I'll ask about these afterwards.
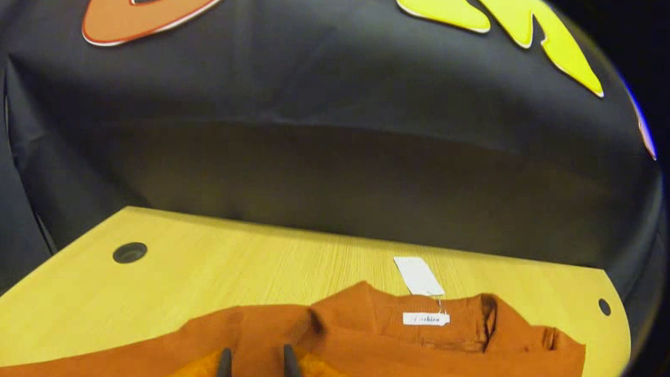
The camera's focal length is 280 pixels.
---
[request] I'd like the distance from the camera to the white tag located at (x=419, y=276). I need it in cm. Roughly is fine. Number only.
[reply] 32
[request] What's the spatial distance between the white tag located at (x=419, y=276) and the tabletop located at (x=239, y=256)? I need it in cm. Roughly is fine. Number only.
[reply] 23
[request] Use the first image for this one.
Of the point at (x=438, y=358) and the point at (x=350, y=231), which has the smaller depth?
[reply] point at (x=438, y=358)
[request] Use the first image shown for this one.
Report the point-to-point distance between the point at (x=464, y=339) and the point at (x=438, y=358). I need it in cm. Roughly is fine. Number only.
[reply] 5
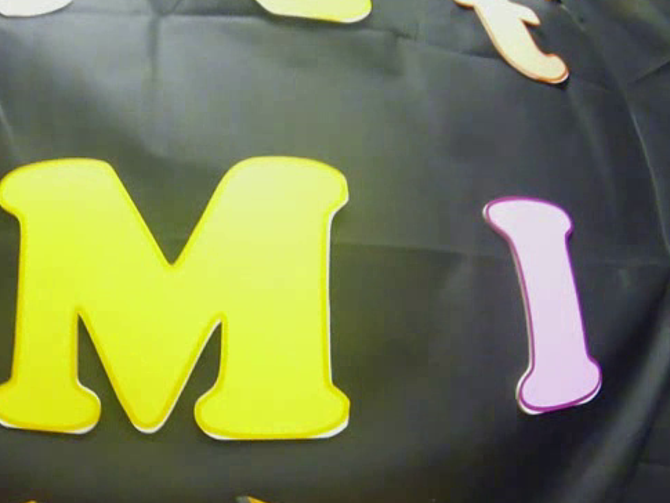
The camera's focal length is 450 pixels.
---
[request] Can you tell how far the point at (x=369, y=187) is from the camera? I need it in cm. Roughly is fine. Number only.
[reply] 48
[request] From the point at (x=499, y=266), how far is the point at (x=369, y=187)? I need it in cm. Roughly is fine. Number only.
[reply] 19
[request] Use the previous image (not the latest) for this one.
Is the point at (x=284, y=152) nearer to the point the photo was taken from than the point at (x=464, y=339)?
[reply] Nope
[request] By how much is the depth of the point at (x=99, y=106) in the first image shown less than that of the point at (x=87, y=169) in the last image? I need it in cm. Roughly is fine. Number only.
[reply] 11
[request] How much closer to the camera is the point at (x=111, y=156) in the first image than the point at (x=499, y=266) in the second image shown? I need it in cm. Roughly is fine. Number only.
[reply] 18
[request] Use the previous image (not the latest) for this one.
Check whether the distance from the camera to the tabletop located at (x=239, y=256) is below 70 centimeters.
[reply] Yep
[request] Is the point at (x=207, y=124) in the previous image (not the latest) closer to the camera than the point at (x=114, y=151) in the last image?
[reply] Yep
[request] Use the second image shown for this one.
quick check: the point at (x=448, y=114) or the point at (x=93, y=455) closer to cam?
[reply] point at (x=93, y=455)
